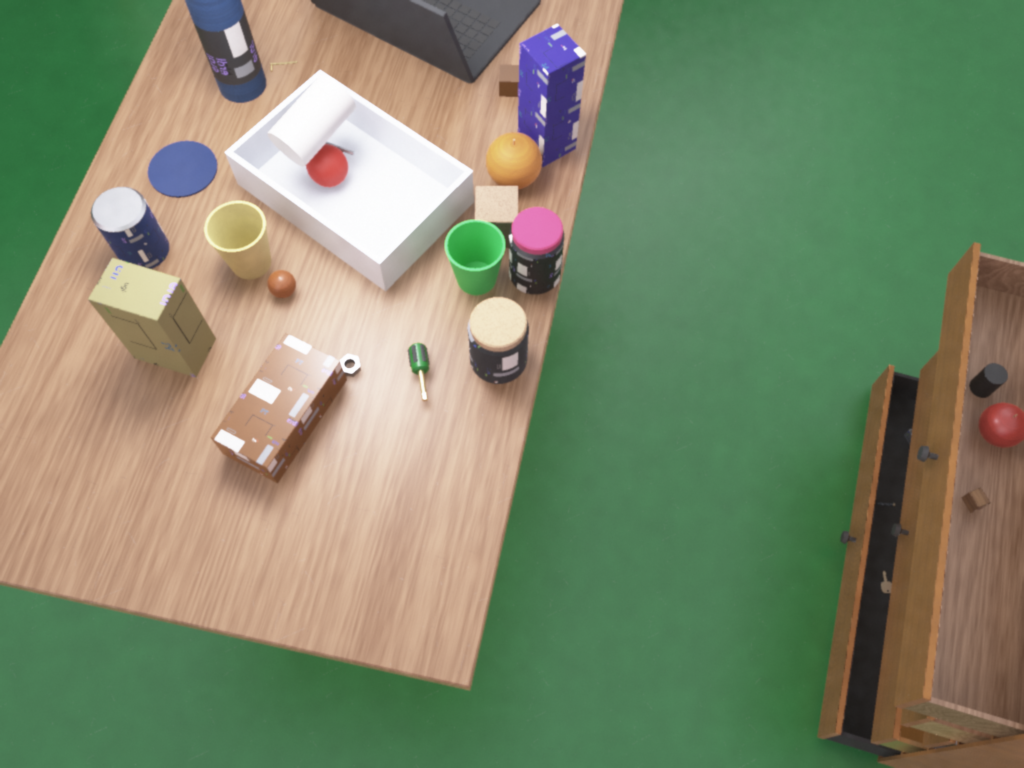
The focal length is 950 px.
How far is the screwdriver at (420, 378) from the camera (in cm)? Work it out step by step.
True span ~ 8.1 cm
Edge pixels: (416, 343), (424, 400)
Span in the image = sqrt((424 - 416)**2 + (400 - 343)**2) = 58 px
Depth = focal length * true span / span in the image = 950 * 8.1 / 58 = 132.7 cm
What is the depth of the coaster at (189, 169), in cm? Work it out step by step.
True span ~ 10.5 cm
Edge pixels: (148, 169), (217, 169)
Span in the image = 217 - 148 = 69 px
Depth = focal length * true span / span in the image = 950 * 10.5 / 69 = 144.6 cm
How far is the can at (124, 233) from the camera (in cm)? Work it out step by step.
True span ~ 7.3 cm
Edge pixels: (108, 244), (153, 214)
Span in the image = sqrt((153 - 108)**2 + (244 - 214)**2) = 54 px
Depth = focal length * true span / span in the image = 950 * 7.3 / 54 = 128.4 cm
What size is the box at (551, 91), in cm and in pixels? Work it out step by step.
True span ~ 20.9 cm
Edge pixels: (550, 162), (553, 26)
Span in the image = sqrt((553 - 550)**2 + (162 - 26)**2) = 136 px
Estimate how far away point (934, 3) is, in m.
2.735
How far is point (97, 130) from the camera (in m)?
2.515
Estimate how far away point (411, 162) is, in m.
1.449
